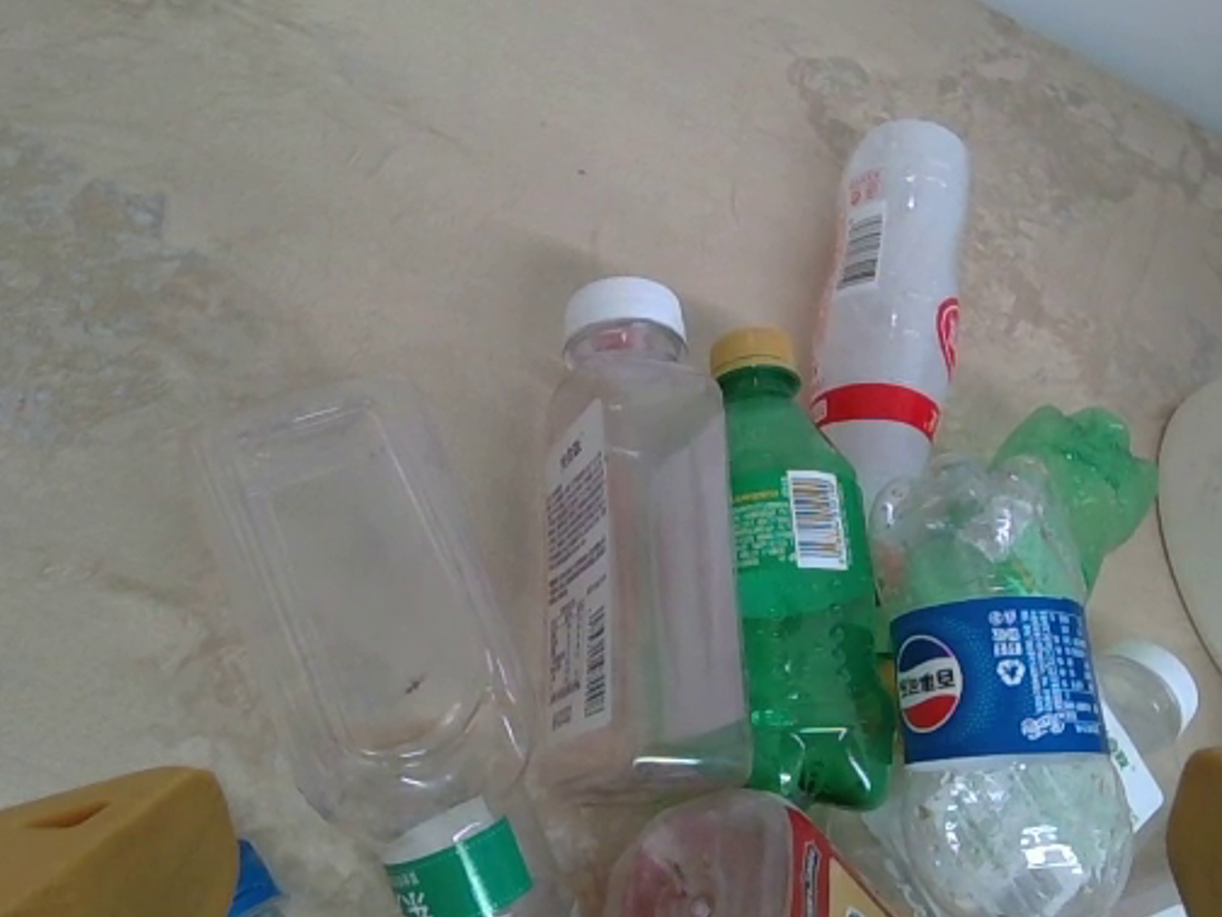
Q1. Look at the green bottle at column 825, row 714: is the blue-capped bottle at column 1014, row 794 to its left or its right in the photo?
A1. right

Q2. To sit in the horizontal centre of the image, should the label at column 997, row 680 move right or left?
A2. left

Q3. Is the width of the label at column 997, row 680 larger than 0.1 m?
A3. no

